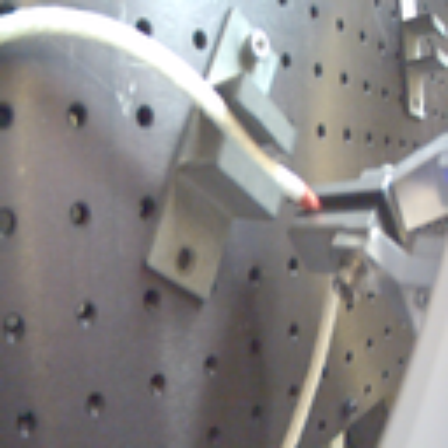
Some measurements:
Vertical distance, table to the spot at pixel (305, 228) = 3.6 cm
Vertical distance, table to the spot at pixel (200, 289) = 0.0 cm
